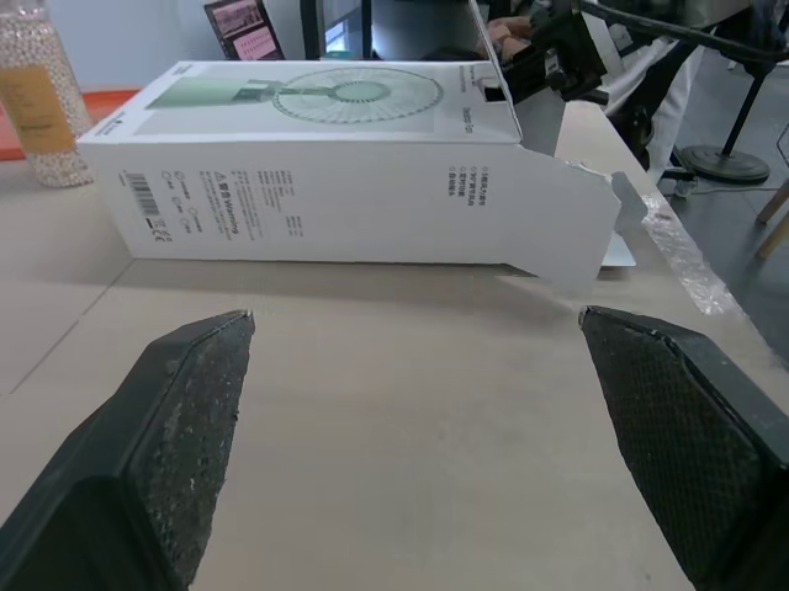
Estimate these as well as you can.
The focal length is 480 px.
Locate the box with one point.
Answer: (334, 161)
